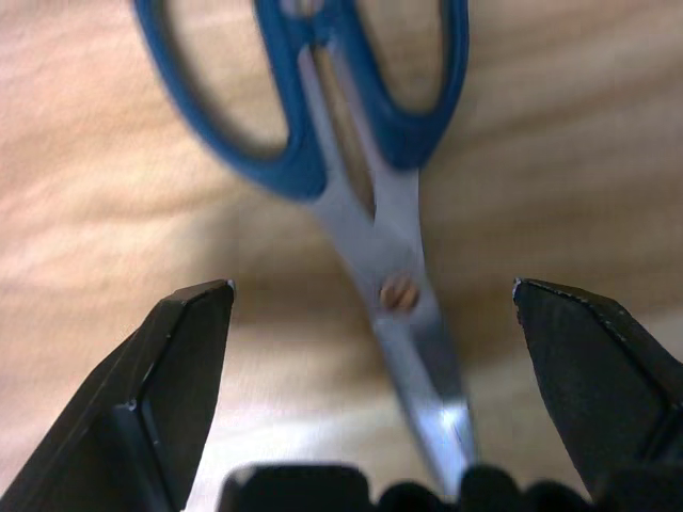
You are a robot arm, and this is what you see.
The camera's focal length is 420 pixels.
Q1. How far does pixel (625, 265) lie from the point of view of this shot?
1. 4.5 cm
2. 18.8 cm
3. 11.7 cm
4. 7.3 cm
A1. 3

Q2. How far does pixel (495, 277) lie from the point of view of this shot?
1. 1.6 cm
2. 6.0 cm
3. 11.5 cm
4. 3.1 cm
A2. 3

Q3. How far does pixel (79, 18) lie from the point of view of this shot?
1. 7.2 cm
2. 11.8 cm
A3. 2

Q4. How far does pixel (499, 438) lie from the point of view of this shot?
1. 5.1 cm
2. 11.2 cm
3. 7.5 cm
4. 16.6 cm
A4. 2

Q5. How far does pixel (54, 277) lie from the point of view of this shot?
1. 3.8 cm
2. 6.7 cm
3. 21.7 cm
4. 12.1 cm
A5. 4

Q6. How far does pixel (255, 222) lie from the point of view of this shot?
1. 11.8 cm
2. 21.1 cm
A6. 1

